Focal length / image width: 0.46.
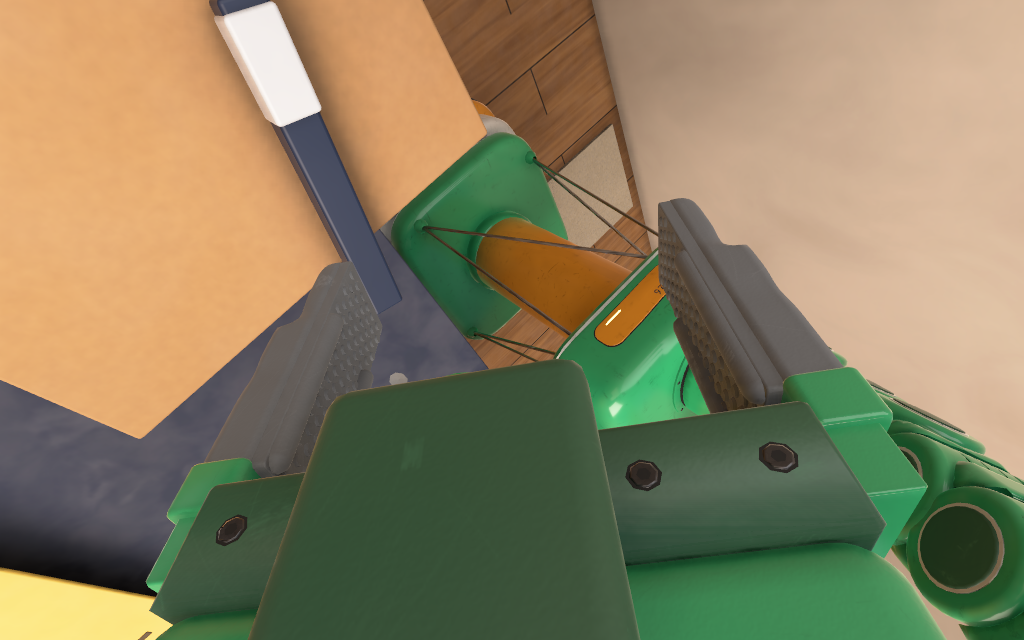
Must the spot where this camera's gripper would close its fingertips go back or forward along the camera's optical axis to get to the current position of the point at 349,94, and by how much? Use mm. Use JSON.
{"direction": "forward", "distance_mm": 69}

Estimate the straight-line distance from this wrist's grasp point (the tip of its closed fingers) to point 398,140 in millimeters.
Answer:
132

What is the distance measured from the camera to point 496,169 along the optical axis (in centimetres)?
102.6

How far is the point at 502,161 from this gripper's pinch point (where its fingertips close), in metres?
0.925

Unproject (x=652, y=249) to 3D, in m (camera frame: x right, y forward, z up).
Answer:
(0.586, 2.038, 0.294)

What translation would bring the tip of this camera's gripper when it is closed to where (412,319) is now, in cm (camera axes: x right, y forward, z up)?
(-10.7, 37.6, -1.6)

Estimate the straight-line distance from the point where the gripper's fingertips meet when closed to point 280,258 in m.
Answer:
0.140

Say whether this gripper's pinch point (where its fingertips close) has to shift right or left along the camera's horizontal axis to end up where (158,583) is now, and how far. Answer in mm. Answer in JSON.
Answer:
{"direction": "left", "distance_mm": 57}

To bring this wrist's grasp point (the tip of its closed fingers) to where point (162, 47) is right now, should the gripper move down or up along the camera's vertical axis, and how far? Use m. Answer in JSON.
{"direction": "up", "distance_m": 0.084}

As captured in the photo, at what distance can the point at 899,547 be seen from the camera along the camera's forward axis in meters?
0.401

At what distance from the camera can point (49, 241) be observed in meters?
0.185

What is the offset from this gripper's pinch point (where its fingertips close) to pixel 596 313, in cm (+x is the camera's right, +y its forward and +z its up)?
(12.1, 53.4, -0.7)

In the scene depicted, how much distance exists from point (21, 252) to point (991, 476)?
0.593m

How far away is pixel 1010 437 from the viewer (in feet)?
4.422

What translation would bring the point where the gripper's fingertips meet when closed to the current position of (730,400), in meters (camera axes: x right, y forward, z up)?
(0.048, -0.052, -0.034)

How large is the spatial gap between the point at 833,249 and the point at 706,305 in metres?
1.498

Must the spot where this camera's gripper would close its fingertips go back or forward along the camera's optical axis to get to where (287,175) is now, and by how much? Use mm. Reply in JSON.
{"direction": "forward", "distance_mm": 68}

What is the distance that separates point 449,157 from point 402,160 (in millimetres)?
28

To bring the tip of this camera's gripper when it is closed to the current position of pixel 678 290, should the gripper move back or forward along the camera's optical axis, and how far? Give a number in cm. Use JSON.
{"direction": "back", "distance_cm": 2.3}

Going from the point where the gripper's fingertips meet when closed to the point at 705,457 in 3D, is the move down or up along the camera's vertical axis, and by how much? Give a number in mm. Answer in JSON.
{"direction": "down", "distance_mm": 35}
